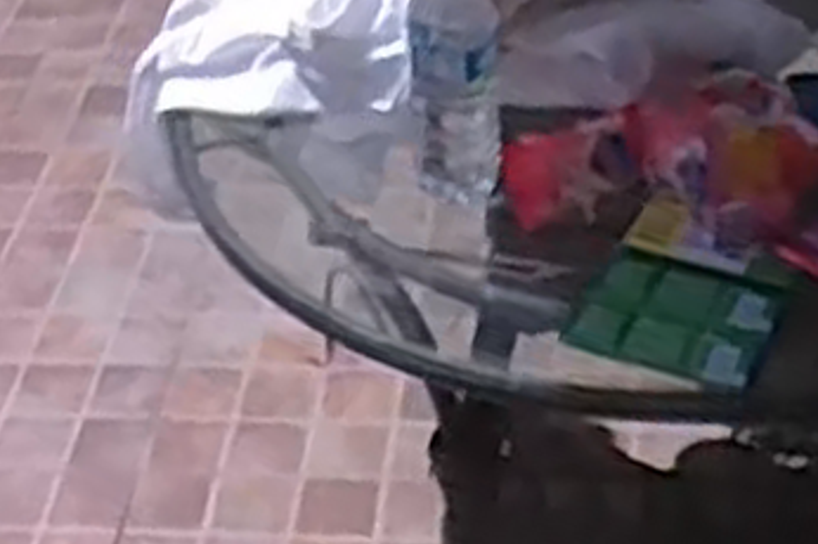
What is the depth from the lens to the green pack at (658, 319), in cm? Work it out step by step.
Edges: (582, 298), (767, 347)
Physical span parallel to the image plane: about 13.6 cm
Span in pixels = sqrt((767 - 582)^2 + (347 - 298)^2) = 191 px
Focal length: about 1720 px
Depth = focal length * physical span / span in pixels = 1720 * 13.6 / 191 = 122.5 cm
